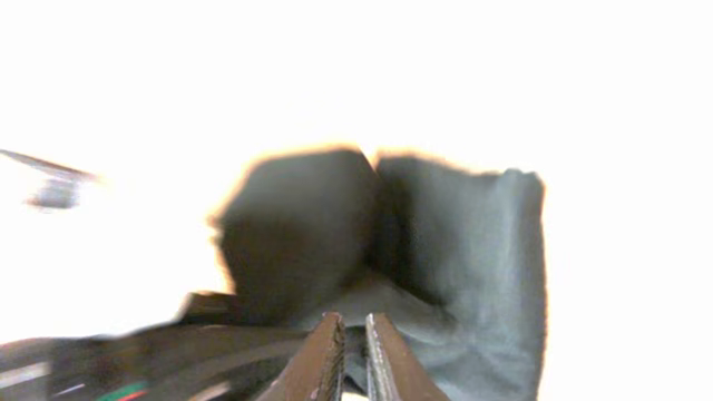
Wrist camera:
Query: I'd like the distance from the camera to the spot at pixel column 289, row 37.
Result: 40.7 cm
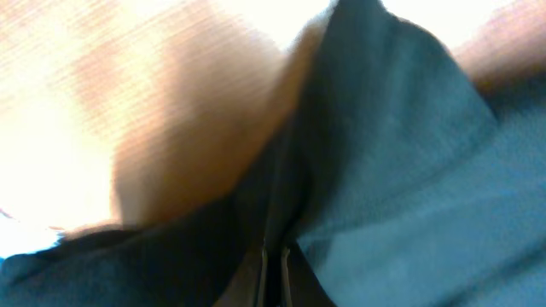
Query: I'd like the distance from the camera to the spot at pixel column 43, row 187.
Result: 22.3 cm
